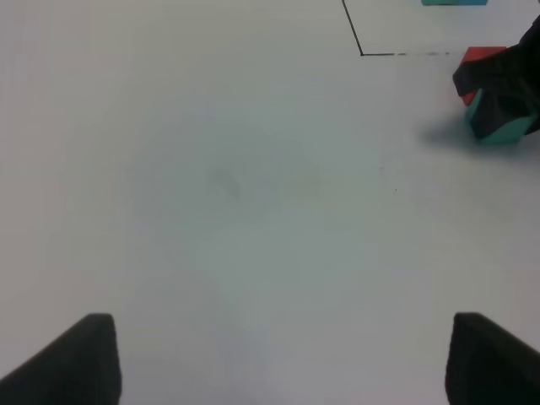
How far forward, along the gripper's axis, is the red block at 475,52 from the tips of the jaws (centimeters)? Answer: 40.0 centimeters
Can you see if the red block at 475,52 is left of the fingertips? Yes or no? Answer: no
